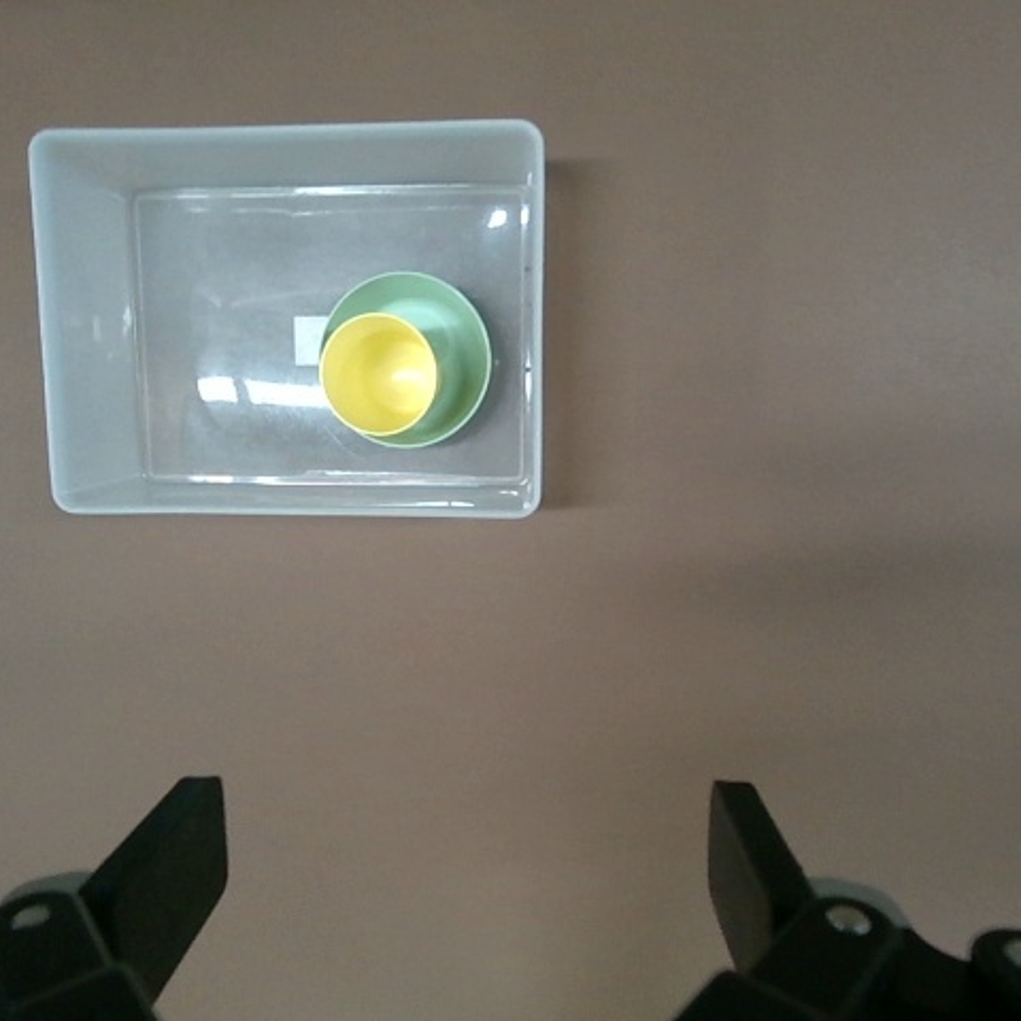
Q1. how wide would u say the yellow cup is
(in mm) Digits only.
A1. 75

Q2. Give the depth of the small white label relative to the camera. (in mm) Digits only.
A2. 610

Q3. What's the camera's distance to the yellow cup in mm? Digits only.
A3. 543

